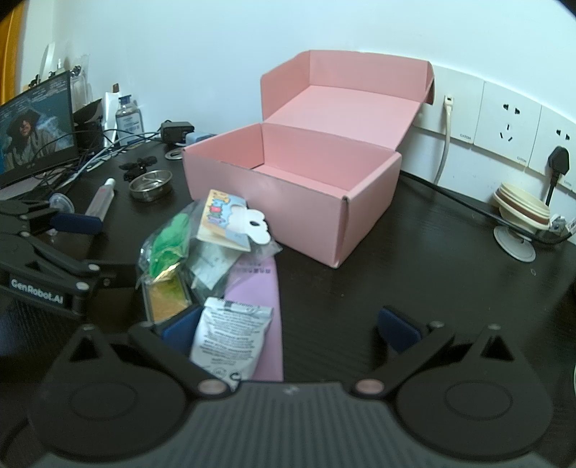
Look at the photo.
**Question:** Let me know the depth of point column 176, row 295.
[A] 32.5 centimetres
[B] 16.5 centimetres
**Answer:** [B] 16.5 centimetres

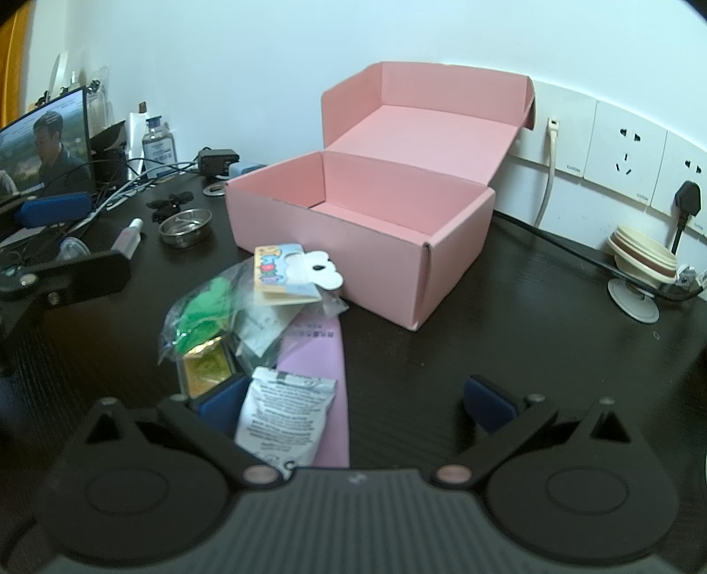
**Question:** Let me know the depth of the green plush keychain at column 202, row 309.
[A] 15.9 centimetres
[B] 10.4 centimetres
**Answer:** [A] 15.9 centimetres

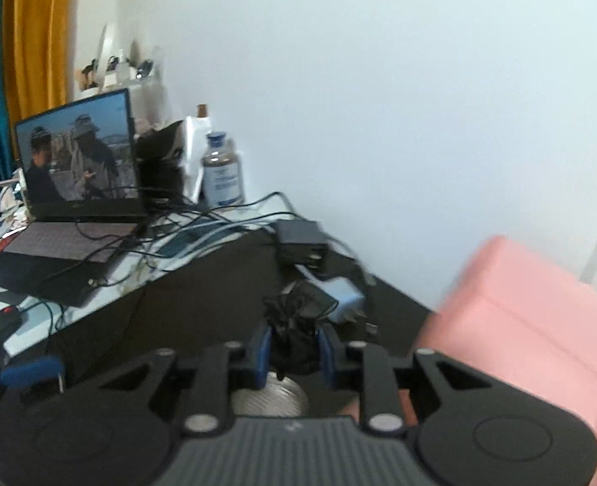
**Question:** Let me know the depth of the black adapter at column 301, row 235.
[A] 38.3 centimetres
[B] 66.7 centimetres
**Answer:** [A] 38.3 centimetres

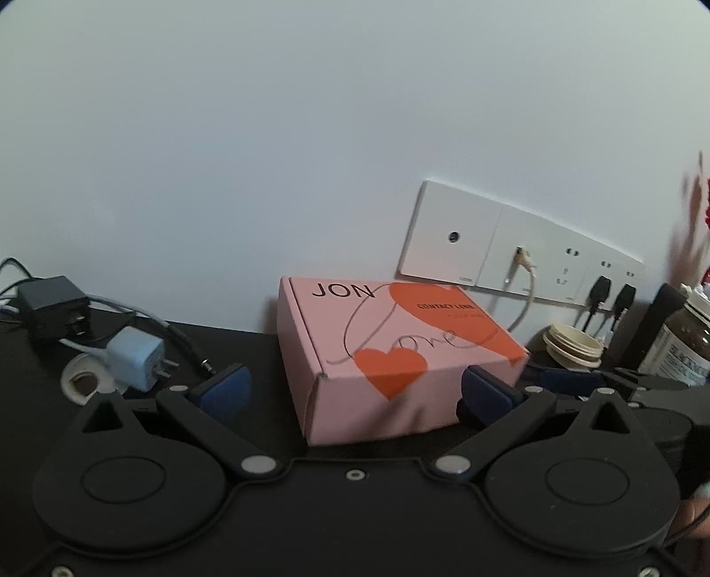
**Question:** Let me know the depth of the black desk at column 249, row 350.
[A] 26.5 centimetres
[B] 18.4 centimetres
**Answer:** [A] 26.5 centimetres

